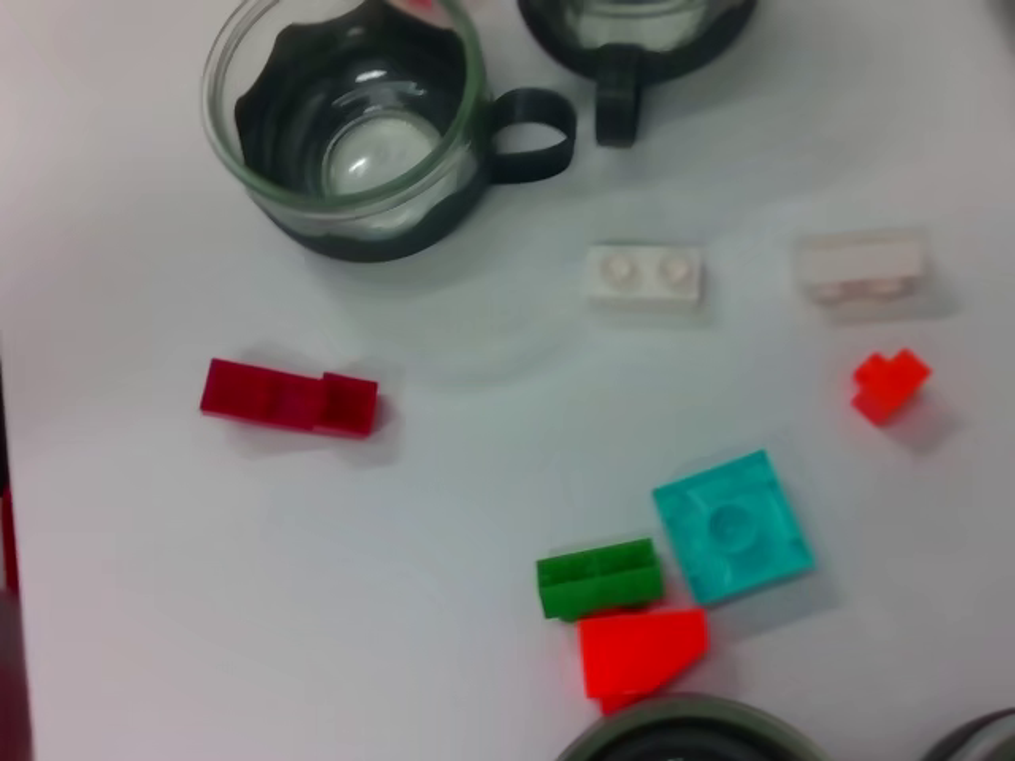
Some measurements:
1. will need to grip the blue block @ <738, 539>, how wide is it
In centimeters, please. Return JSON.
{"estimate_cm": 3.3}
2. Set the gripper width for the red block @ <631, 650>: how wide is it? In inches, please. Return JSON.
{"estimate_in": 0.8}
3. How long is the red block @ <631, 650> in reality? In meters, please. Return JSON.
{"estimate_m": 0.031}
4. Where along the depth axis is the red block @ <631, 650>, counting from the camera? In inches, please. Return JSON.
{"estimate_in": 9.7}
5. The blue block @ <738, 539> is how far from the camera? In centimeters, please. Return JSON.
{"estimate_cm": 25.9}
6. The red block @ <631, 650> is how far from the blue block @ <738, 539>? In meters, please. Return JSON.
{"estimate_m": 0.042}
